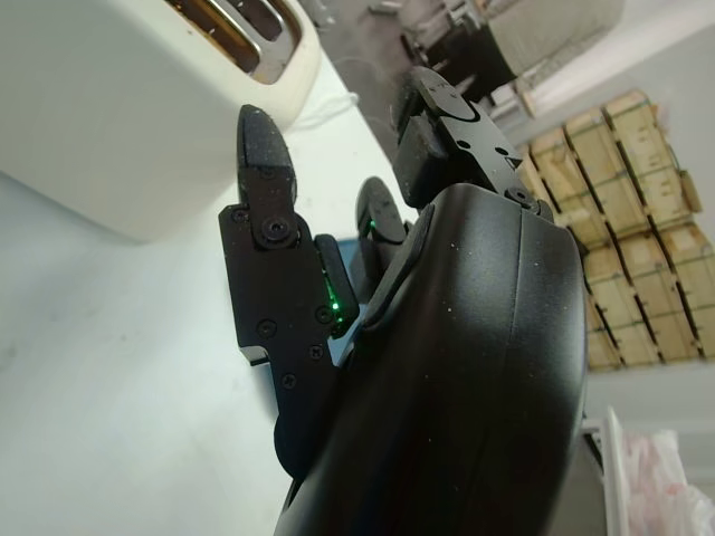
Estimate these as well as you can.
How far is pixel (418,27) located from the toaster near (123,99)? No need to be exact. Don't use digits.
Three hundred seventy-eight centimetres
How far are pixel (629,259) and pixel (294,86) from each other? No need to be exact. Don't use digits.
Three hundred thirty-eight centimetres
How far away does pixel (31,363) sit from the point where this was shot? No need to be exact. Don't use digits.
Eighteen centimetres
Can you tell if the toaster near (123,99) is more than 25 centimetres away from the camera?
No
